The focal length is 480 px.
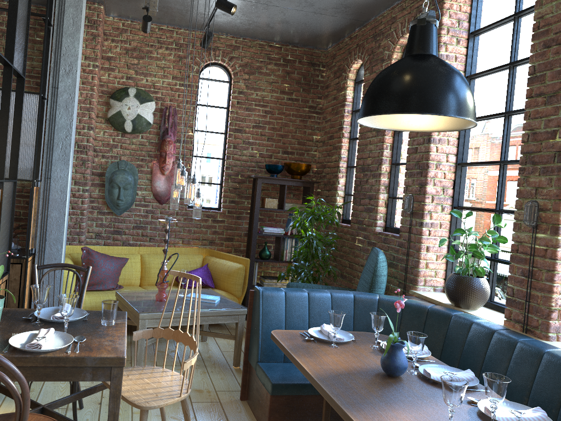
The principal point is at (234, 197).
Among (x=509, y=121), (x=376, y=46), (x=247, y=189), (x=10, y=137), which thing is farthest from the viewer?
(x=247, y=189)

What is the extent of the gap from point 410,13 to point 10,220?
3.60m

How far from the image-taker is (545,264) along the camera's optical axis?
104 inches

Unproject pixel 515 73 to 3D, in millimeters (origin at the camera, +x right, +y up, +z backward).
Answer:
(1943, 861, -3347)

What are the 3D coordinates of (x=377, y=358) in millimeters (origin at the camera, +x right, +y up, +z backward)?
(761, -850, -2562)

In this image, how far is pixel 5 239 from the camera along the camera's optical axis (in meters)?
3.02

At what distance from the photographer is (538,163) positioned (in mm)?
2741

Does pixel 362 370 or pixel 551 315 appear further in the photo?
pixel 551 315

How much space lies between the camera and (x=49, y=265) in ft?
10.1

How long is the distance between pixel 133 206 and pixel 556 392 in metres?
4.33

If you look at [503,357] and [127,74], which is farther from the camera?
[127,74]

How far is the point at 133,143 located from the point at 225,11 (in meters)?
2.11

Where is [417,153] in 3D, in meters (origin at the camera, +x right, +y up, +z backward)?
(1.48, 0.36, -3.93)

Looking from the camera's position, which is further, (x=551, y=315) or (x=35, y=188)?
(x=35, y=188)

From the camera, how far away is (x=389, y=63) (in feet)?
14.6

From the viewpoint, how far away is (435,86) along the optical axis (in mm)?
2006

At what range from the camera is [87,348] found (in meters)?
2.14

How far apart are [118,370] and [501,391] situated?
60.3 inches

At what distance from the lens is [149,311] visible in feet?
12.1

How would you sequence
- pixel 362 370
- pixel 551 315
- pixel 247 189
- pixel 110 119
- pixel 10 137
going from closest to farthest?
pixel 362 370
pixel 551 315
pixel 10 137
pixel 110 119
pixel 247 189

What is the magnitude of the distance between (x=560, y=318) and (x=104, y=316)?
95.6 inches

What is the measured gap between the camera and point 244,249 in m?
5.88

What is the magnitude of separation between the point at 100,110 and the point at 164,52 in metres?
1.00
